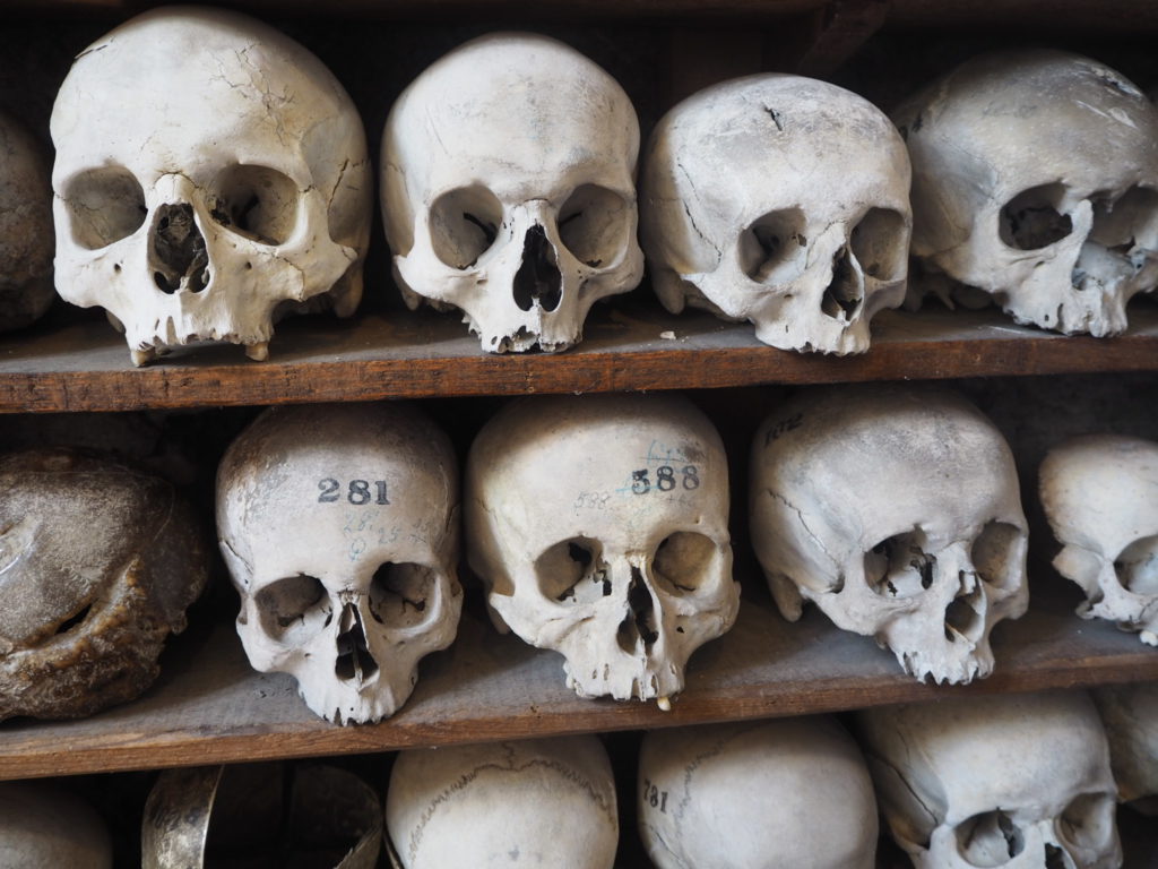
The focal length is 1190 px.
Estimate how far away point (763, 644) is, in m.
0.721
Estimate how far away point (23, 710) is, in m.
0.622
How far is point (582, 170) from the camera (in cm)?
61.9
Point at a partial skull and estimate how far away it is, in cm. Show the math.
Position in the image: (512, 190)
Edge pixels: (500, 33), (526, 347)
Span in pixels = sqrt((526 - 500)^2 + (347 - 33)^2) = 315 px
Real span ≈ 16.7 cm
Distance = focal length * real span / span in pixels = 1190 * 16.7 / 315 = 63.1 cm
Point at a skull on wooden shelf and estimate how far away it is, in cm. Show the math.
Position in the image: (342, 549)
Edge pixels: (330, 405), (357, 721)
Span in pixels = sqrt((357 - 330)^2 + (721 - 405)^2) = 317 px
Real span ≈ 17.1 cm
Distance = focal length * real span / span in pixels = 1190 * 17.1 / 317 = 64.2 cm
